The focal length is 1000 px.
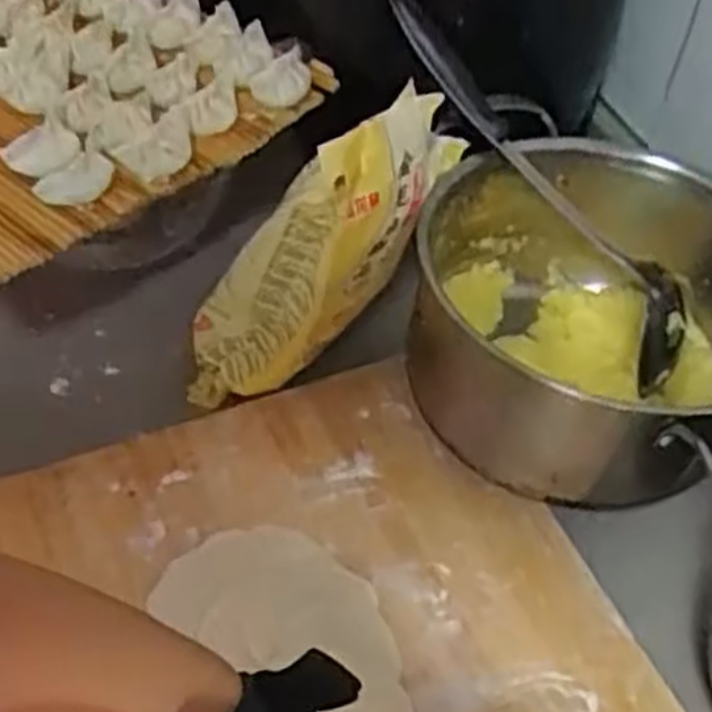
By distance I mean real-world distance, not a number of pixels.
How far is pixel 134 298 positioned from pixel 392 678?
0.384m

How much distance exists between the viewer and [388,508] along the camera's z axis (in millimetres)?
673

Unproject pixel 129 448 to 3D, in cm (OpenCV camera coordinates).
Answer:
(-15.9, 6.4, 68.9)

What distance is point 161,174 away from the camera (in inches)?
27.02

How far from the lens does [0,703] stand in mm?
291

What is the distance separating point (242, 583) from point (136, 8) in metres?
0.453

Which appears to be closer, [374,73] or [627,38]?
[374,73]

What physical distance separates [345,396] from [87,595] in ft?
1.359

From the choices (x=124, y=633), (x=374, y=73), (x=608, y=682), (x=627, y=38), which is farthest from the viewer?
(x=627, y=38)

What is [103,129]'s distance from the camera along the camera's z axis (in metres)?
0.695

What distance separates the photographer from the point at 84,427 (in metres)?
0.786

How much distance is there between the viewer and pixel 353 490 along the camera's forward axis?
2.227 ft

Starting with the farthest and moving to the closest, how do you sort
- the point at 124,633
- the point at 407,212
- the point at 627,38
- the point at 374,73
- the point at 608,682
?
the point at 627,38, the point at 374,73, the point at 407,212, the point at 608,682, the point at 124,633

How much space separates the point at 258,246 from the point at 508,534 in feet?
0.815

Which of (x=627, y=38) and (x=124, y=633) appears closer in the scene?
(x=124, y=633)

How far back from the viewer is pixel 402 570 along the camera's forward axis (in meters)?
0.635

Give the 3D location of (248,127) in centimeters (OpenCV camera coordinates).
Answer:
(-7.9, -16.3, 73.7)

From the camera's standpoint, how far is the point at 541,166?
75.0cm

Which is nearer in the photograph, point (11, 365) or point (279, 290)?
point (279, 290)

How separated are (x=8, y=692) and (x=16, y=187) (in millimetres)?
447

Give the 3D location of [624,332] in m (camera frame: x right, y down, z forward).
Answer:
(0.200, -0.016, 0.781)

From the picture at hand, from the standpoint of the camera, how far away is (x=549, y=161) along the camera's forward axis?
748 mm

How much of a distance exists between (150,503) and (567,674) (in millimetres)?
287
